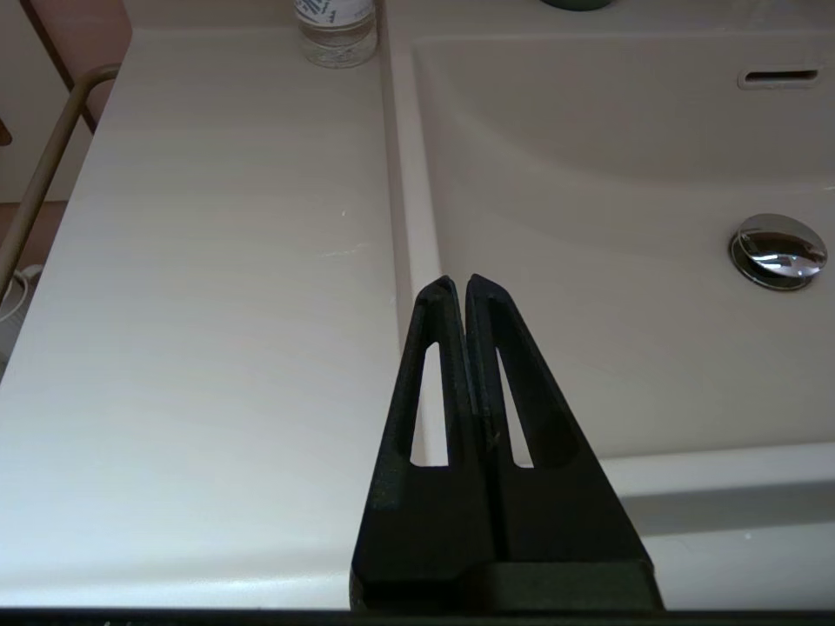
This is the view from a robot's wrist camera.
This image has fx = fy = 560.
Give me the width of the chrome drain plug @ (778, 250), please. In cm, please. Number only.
6.6
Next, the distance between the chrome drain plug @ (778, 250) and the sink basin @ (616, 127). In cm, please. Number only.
16.4
